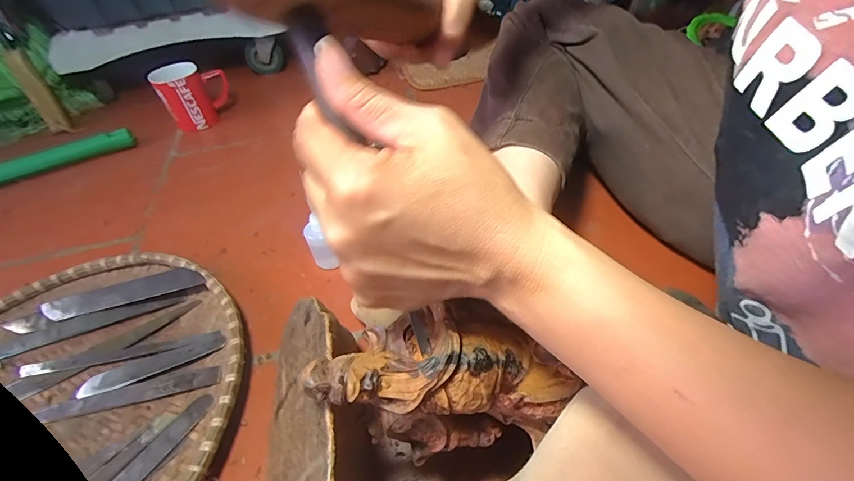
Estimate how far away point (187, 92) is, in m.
0.641
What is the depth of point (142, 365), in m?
0.359
